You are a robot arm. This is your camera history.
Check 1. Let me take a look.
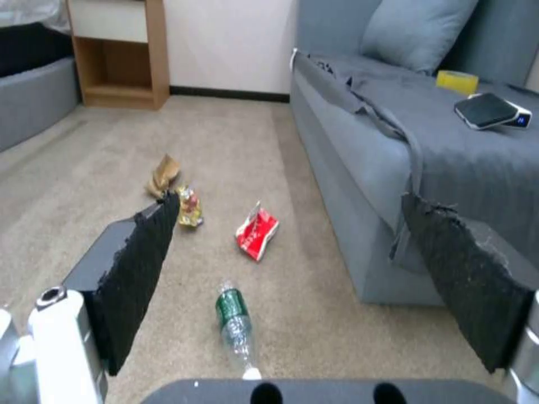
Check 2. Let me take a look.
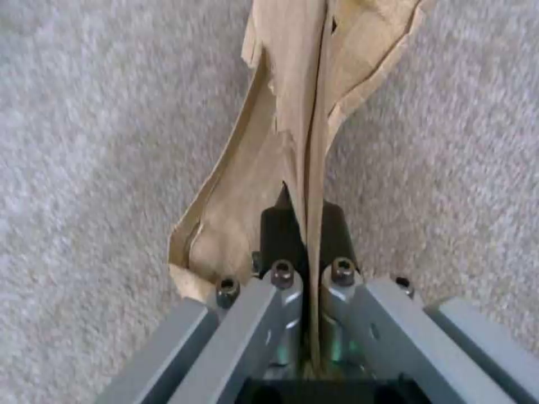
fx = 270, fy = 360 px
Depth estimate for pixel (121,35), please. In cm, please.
I'd estimate 16.0 centimeters.
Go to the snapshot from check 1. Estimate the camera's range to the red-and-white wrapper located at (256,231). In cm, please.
Depth: 77.6 centimeters.
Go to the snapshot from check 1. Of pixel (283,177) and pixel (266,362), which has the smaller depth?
Pixel (266,362), by the look of it.
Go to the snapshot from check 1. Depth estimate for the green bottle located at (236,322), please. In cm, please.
About 50.7 centimeters.
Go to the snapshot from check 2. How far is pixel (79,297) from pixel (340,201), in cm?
I'd say 14.9 centimeters.
